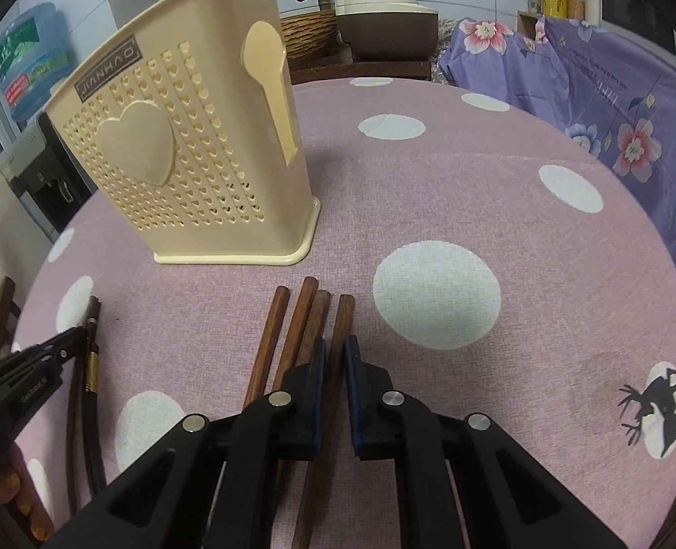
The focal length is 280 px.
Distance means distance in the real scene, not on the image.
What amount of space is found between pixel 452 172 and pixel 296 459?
219 millimetres

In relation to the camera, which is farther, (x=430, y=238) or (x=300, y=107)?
(x=300, y=107)

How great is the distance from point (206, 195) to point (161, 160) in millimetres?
32

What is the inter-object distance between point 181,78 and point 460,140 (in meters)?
0.247

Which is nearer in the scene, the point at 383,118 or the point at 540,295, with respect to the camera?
the point at 540,295

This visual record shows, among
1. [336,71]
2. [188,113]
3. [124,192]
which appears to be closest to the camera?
[188,113]

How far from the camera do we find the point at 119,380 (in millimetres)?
134

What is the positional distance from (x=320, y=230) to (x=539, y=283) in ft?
0.471

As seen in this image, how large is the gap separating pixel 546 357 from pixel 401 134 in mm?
233

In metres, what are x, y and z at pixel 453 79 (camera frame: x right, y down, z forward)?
(0.262, -0.437, 0.476)

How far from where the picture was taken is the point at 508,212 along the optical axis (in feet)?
0.558

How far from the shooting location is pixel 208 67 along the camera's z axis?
7.2 centimetres

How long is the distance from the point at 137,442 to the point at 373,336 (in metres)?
0.152

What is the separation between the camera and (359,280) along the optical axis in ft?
0.508

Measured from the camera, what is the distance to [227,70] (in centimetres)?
7.5

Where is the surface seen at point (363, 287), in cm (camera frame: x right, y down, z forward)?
(1.4, 0.7, 15.2)

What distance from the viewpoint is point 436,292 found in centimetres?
14.3

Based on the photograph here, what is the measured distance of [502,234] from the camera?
16.0 centimetres

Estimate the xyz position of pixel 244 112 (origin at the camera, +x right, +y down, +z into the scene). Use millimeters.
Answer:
(-37, -64, 93)

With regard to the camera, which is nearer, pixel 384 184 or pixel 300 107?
pixel 384 184

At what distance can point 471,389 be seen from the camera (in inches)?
4.33

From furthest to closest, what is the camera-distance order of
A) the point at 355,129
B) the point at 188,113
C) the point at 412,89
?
the point at 412,89 → the point at 355,129 → the point at 188,113

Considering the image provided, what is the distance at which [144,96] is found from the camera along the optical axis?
0.078m
